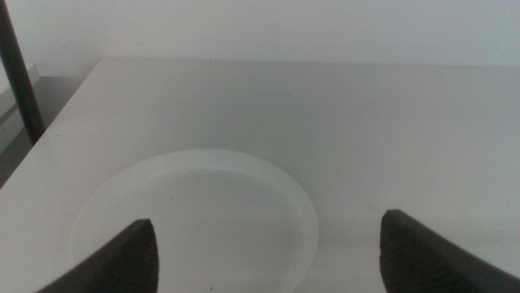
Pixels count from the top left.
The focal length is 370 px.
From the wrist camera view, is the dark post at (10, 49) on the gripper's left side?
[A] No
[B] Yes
B
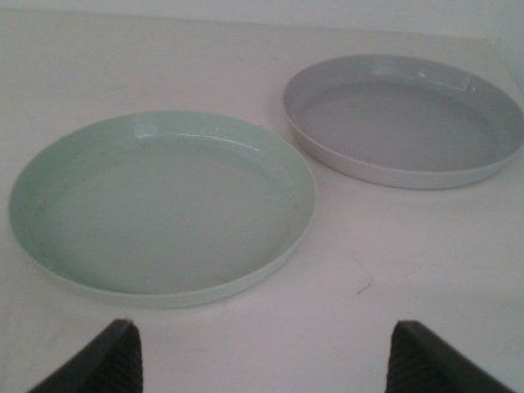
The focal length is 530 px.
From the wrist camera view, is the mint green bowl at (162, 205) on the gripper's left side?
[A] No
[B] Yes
B
